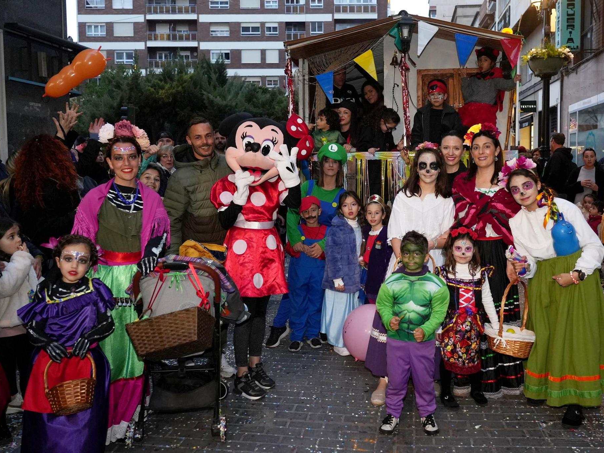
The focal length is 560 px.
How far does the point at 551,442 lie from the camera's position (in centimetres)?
372

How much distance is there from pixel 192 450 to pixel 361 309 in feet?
6.92

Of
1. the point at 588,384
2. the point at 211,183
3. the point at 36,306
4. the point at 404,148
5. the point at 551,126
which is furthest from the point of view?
the point at 551,126

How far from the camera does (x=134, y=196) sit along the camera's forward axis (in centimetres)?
388

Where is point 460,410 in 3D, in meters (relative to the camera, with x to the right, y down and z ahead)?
(1.21, 1.41, 4.27)

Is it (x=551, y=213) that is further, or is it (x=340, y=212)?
(x=340, y=212)

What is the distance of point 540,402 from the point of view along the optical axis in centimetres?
434

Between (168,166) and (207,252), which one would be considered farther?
(168,166)

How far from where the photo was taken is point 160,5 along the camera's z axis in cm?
4778

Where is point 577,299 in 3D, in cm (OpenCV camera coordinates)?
(198, 52, 401)

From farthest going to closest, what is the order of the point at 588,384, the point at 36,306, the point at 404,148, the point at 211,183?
the point at 404,148, the point at 211,183, the point at 588,384, the point at 36,306

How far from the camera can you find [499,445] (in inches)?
146

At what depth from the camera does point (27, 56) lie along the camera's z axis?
11.9 metres

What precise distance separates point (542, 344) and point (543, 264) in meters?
0.60

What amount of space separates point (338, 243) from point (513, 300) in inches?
65.3

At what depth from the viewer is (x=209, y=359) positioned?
4.67 meters

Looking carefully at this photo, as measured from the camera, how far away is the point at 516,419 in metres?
4.09

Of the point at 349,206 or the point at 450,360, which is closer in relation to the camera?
the point at 450,360

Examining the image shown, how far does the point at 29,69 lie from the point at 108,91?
18803mm

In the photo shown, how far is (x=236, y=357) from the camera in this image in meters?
4.51

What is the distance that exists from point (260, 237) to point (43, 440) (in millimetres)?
2056

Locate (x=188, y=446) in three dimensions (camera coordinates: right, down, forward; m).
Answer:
(-0.77, 1.49, 3.74)

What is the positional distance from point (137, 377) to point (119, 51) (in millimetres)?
49108
